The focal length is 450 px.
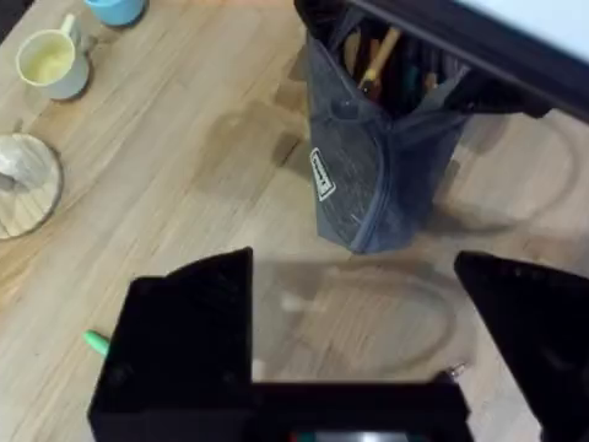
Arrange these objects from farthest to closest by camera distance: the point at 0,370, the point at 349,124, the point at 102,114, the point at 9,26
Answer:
1. the point at 9,26
2. the point at 102,114
3. the point at 0,370
4. the point at 349,124

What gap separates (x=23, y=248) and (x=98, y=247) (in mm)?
71

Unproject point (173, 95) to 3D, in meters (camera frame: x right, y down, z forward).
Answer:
(-0.113, -0.117, 0.409)

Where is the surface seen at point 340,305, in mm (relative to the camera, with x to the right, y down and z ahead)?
(36, 67, 361)

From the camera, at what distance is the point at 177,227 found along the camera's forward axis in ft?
1.25

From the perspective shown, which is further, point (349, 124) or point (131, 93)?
point (131, 93)

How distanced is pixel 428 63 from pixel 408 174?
0.11 m

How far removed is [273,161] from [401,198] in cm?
12.4

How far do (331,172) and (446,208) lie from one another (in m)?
0.11

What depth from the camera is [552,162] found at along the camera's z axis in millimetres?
380

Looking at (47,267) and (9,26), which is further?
(9,26)

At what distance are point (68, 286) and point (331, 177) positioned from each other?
0.24 meters

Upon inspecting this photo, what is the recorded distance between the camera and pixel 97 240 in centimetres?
38.1

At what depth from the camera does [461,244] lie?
0.37 meters

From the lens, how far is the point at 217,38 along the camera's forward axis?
42.0 centimetres

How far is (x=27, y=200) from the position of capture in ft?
1.26

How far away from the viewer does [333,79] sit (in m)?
0.32

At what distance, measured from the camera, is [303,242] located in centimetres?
37.3

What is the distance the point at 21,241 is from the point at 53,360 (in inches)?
4.37

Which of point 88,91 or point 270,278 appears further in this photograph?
point 88,91

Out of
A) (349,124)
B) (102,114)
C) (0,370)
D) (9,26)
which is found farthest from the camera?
(9,26)

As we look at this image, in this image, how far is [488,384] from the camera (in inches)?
13.57

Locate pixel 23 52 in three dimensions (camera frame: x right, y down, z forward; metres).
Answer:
(-0.245, -0.153, 0.386)
